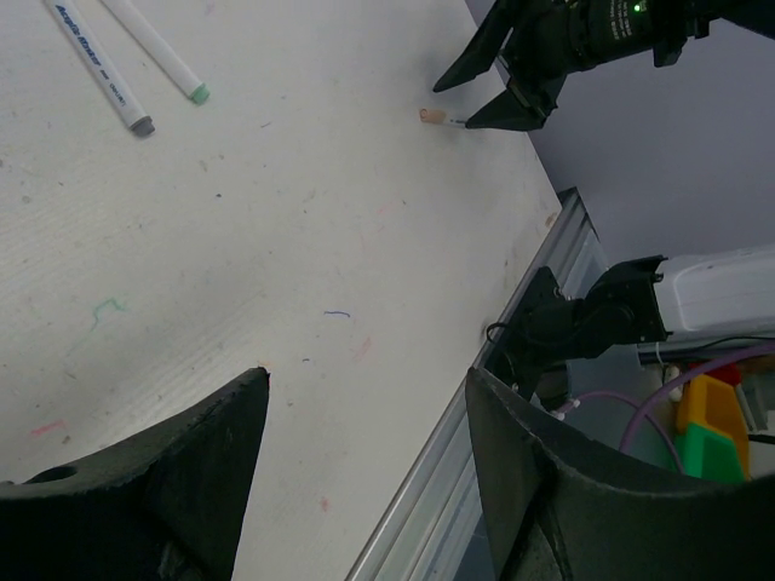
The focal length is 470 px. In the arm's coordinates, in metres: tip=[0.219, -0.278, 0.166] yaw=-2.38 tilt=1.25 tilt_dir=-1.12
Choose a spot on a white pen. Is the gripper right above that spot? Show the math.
White pen: at (105, 65)
Going straight down, the gripper lands at: (180, 397)
Error right in the picture ≈ -0.066 m
Error up in the picture ≈ 0.175 m
Picture right, in the arm's axes = (cos(yaw), sin(yaw)) = (cos(-2.38), sin(-2.38)) = (-0.724, -0.690)
Picture up, in the arm's axes = (-sin(yaw), cos(yaw)) = (0.690, -0.724)
Move = error right · picture right + error up · picture up = -0.066 · (-0.724, -0.690) + 0.175 · (0.690, -0.724) = (0.169, -0.081) m
Target = tip + move = (0.219, -0.278) + (0.169, -0.081) = (0.388, -0.359) m
Distance to move = √(0.169² + (-0.081)²) = 0.187 m
Lined up (within 0.02 m)? 0.187 ≥ 0.02, so no
